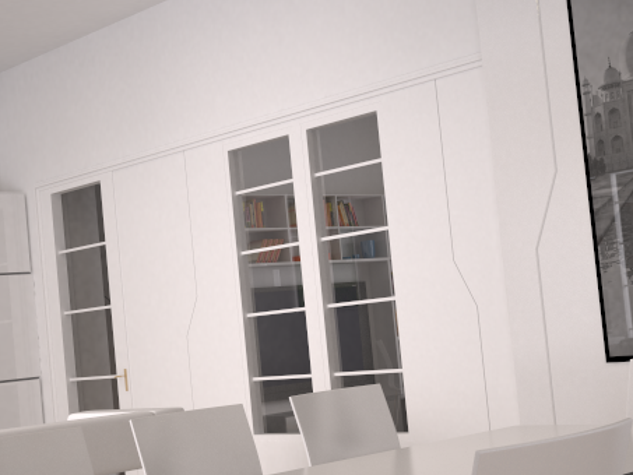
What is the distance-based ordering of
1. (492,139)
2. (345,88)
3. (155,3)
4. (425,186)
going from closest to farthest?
1. (492,139)
2. (425,186)
3. (345,88)
4. (155,3)

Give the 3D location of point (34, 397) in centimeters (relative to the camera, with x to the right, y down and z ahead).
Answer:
(-222, 126, 975)

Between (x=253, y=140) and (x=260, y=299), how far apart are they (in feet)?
3.33

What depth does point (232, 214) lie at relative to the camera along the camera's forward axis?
316 inches

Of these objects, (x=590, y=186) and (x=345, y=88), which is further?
(x=345, y=88)

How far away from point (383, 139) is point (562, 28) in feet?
4.70

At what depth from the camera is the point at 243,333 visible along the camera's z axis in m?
7.98

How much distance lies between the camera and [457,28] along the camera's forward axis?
21.7ft

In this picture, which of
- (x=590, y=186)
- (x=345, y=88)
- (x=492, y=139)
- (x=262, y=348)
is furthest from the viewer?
(x=262, y=348)

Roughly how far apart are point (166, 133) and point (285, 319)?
1679 millimetres

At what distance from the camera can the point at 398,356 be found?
277 inches

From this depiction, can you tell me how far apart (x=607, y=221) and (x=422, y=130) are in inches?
55.6

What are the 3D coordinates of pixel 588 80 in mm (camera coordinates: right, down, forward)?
(1279, -737, 5807)

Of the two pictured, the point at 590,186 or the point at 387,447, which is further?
the point at 590,186

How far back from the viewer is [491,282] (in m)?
6.49

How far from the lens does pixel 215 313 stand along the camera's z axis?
26.9 ft

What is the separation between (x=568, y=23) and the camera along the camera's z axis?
5.91 m

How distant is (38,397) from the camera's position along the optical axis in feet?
32.1

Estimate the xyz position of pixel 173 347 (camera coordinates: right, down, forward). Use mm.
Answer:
(-980, 755, 8528)

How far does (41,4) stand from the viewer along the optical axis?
27.4ft

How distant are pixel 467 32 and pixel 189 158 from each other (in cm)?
250

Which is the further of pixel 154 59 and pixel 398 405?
pixel 154 59

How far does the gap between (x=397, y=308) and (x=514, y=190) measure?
116 centimetres
